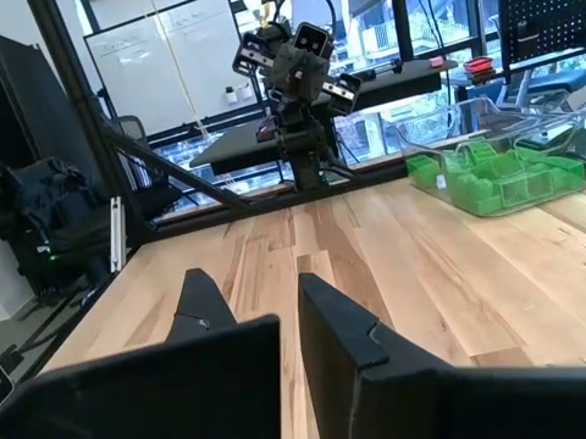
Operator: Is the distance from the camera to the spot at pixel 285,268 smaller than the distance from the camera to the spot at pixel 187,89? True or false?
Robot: True.
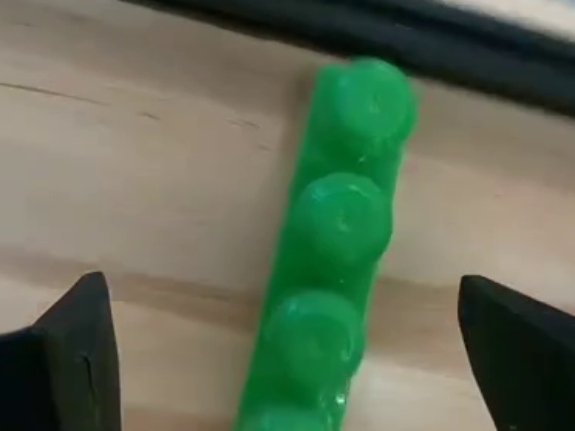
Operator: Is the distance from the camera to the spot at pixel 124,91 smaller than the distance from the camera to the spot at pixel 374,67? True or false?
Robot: False.
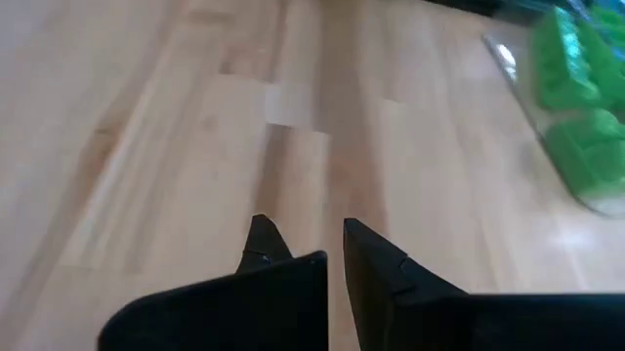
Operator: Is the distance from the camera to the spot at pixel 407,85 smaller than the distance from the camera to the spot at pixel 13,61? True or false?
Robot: False.
